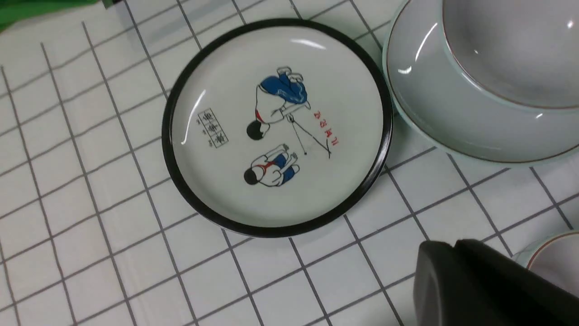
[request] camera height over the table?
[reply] 328mm
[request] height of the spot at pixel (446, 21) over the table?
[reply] 42mm
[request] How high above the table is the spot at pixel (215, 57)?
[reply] 17mm
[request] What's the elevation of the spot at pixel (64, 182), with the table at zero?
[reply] 0mm
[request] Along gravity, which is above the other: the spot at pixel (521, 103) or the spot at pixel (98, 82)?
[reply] the spot at pixel (521, 103)
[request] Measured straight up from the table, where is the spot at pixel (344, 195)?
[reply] 16mm
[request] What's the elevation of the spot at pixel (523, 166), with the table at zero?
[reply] 18mm
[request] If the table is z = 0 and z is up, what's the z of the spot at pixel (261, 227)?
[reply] 22mm
